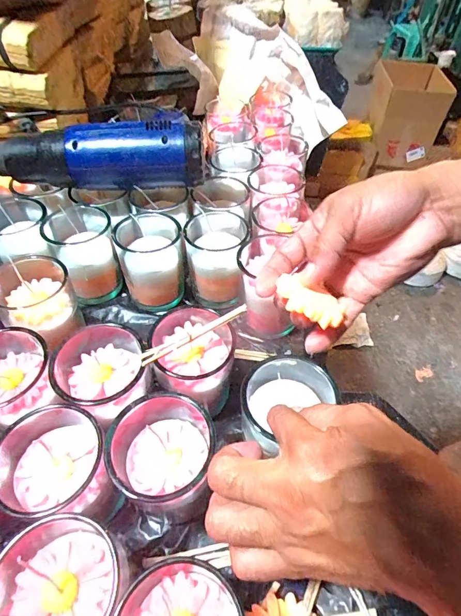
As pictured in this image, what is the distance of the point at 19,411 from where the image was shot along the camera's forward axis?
296mm

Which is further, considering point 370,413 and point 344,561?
point 370,413

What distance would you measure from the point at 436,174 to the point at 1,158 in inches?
17.11

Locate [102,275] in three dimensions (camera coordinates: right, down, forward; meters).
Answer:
(-0.147, -0.038, 0.431)

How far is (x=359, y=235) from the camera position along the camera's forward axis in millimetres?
268

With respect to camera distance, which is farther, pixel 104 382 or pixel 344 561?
pixel 104 382

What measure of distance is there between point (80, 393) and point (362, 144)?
1672mm

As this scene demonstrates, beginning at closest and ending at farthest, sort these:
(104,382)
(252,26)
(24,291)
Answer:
(104,382), (24,291), (252,26)

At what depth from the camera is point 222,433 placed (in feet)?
1.158

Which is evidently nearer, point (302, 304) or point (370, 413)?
point (370, 413)

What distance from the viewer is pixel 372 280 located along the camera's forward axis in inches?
11.23

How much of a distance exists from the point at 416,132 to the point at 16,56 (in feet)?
5.369

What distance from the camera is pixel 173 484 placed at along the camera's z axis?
261mm

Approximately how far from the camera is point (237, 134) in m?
0.596

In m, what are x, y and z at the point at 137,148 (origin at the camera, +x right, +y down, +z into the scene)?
(-0.101, -0.173, 0.407)

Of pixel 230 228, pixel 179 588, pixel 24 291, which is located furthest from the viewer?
pixel 230 228

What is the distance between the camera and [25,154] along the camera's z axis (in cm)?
41.4

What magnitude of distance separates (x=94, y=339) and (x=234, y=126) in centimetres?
42.8

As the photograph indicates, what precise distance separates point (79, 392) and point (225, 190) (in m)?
0.332

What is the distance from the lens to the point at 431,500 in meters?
0.179

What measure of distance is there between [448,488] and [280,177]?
1.432ft

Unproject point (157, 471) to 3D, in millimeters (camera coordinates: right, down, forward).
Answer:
(-51, 115, 264)

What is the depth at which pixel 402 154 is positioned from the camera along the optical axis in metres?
1.660
